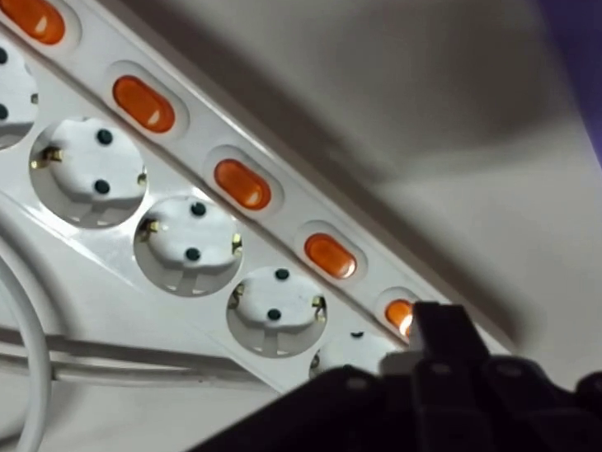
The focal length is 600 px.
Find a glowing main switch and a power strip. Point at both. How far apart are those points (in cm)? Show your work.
Glowing main switch: pixel (137, 98), depth ≈ 20.1 cm
Power strip: pixel (199, 218), depth ≈ 23.4 cm
Offset across the image ≈ 3.9 cm
Depth offset = 23.4 − 20.1 = 3.3 cm
Distance = √(offset across the image² + depth offset²) = √(3.9² + 3.3²) = 5.1 cm
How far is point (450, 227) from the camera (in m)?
0.266
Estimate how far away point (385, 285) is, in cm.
23.7
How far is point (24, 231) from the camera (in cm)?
25.4
